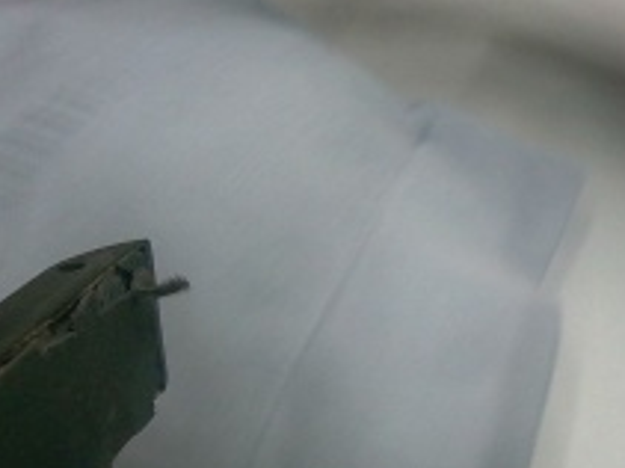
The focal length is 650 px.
I'd like the distance from the camera to the spot at pixel (513, 176). I need it in cm. Leave out the unit. -> 23.9
From where this photo was taken, how far away is the spot at pixel (611, 7) in cm? Leave out the unit. -> 31.6
Please tell me the depth of the spot at pixel (271, 454) as seen from the camera. I need it in cm. Leave out the unit. -> 16.0
